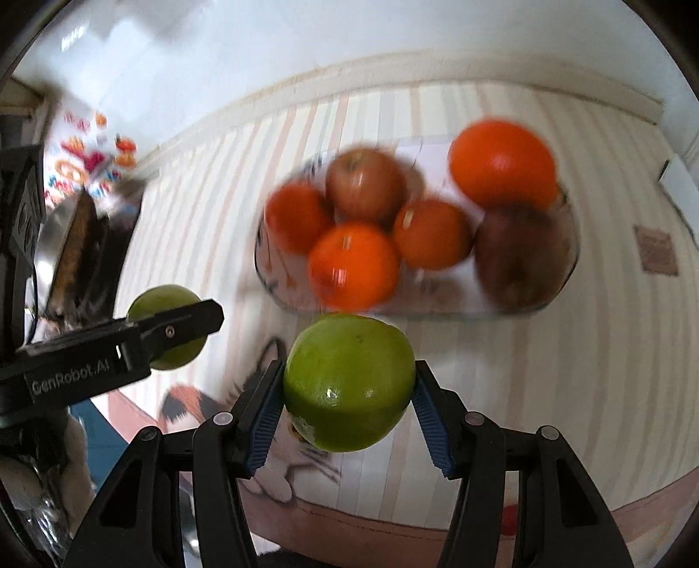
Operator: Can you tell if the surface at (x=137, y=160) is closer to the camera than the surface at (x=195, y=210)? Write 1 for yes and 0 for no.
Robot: 0
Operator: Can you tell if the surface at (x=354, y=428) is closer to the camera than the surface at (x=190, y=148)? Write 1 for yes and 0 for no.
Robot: 1
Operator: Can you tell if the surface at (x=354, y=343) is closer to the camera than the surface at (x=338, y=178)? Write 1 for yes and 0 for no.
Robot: 1
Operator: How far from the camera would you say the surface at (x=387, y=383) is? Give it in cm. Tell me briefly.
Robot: Roughly 8.9 cm.
